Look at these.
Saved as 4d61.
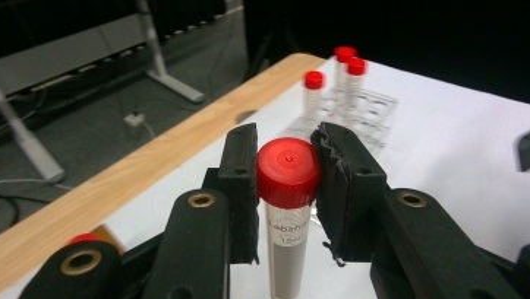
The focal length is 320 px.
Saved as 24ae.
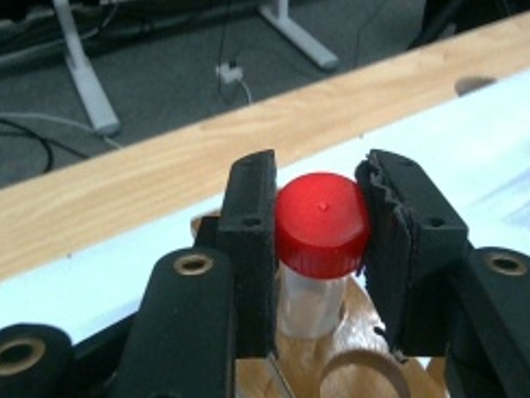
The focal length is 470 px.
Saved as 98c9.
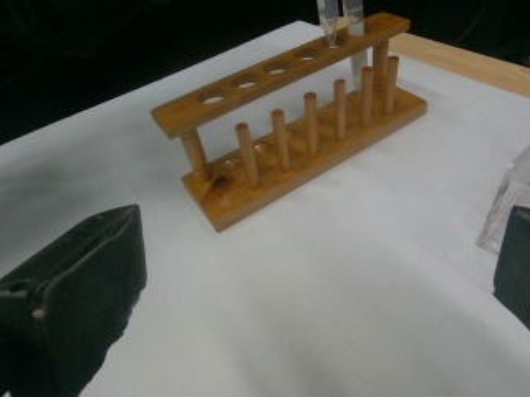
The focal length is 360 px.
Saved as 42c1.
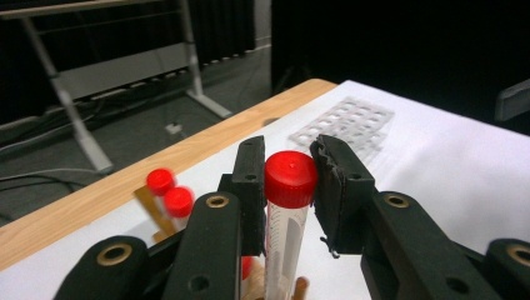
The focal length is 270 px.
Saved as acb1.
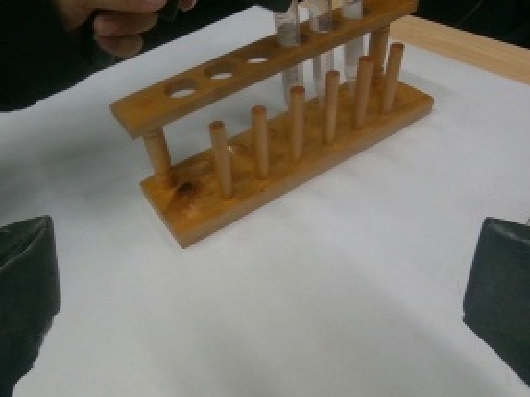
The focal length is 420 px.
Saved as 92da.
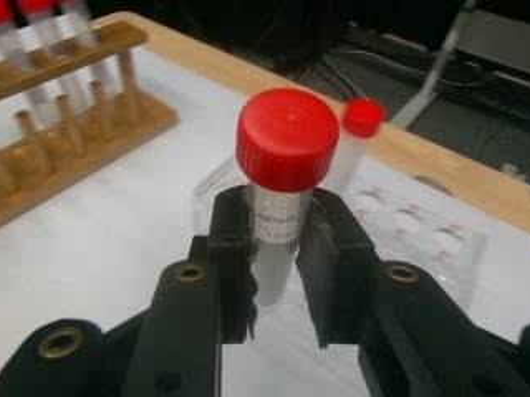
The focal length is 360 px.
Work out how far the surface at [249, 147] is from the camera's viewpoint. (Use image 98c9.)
0.27 meters

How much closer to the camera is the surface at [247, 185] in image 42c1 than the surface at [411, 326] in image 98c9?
0.14 meters

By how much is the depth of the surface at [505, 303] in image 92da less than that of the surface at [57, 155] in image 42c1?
1.17 meters

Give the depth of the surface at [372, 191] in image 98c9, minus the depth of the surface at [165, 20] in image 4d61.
-1.92 meters

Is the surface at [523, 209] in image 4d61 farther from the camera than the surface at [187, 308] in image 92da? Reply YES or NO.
YES

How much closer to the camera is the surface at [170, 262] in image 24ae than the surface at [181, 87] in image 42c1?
2.01 meters

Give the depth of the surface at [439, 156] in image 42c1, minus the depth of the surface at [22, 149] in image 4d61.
-1.00 meters

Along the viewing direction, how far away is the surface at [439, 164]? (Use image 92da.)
0.40 meters

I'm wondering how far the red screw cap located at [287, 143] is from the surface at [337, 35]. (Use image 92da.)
1.96 meters

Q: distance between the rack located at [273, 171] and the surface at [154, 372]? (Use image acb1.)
0.16 meters

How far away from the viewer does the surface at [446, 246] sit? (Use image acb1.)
0.27 meters

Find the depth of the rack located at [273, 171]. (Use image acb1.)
0.31 meters

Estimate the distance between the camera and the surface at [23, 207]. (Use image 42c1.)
1.16 meters

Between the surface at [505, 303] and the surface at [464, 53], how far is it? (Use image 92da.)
1.90 meters

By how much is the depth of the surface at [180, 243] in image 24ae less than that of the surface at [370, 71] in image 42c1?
0.96 meters

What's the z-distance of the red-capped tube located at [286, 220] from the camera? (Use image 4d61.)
0.09 meters

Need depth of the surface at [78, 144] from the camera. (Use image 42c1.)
1.52 meters

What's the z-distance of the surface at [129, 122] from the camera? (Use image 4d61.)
1.52 meters

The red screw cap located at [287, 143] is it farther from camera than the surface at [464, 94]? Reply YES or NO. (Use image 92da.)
NO

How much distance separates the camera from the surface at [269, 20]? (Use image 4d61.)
1.49 meters

